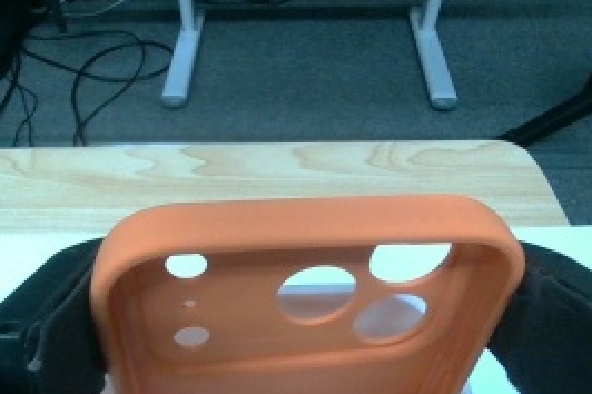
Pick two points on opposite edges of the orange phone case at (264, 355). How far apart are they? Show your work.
Real size ≈ 6.7 cm
Edges: (107, 359), (478, 350)
Size in the image = √((478 − 107)² + (359 − 350)²) = 371 px
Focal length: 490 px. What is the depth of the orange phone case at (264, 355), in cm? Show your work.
Depth = focal length × real size ÷ size in the image = 490 × 6.7 ÷ 371 = 8.8 cm
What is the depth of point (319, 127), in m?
1.312
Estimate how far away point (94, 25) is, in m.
1.650
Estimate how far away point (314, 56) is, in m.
1.511
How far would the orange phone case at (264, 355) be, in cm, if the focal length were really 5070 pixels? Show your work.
Depth = focal length × real size ÷ size in the image = 5070 × 6.7 ÷ 371 = 91.6 cm
